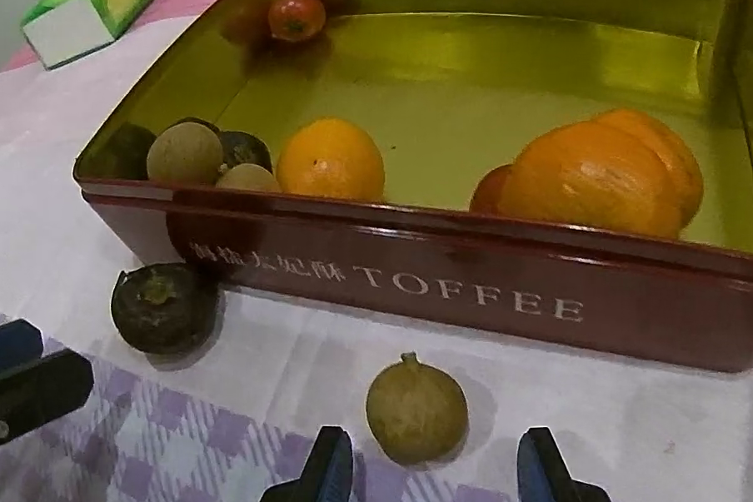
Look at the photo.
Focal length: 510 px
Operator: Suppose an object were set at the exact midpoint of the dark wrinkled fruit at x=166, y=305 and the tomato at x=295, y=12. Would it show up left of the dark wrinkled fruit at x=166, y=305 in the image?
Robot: No.
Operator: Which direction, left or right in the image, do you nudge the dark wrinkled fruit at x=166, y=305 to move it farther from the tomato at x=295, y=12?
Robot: Left.
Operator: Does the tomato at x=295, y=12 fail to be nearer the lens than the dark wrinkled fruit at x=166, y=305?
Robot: Yes.
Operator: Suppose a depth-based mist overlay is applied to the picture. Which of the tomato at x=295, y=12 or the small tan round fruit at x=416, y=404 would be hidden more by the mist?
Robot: The tomato.
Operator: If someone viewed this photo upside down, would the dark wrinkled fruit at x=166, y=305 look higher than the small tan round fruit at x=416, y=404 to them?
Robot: No.
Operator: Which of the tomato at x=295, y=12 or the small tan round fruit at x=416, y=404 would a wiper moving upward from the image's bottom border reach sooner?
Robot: The small tan round fruit.
